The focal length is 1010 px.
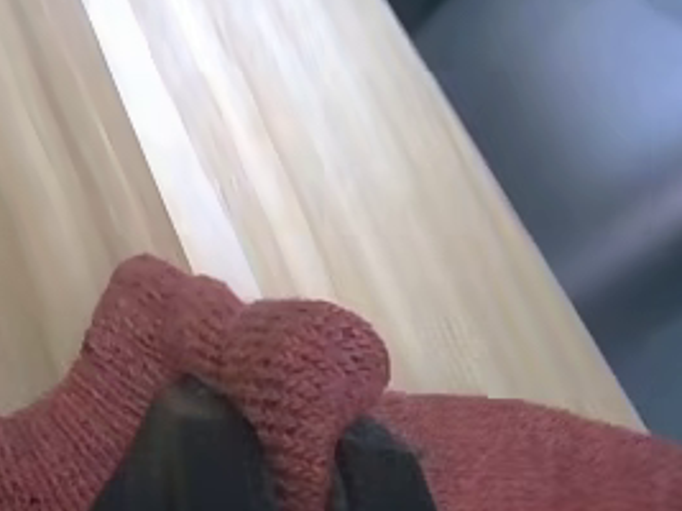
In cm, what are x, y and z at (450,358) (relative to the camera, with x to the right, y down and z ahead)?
(1.6, 1.6, 15.8)

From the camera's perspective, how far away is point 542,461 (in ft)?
0.378

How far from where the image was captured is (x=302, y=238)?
165mm

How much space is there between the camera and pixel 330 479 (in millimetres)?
77

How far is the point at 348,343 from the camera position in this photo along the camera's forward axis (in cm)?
8.5

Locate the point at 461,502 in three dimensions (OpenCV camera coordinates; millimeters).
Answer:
(13, 27, 111)

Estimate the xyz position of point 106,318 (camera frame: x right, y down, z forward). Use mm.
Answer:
(-24, 6, 102)

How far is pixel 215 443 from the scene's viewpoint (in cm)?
7.7

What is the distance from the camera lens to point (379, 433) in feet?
0.271

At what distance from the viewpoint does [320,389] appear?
8.1cm

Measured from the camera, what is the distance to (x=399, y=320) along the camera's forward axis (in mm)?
159

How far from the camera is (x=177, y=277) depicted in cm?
10.2
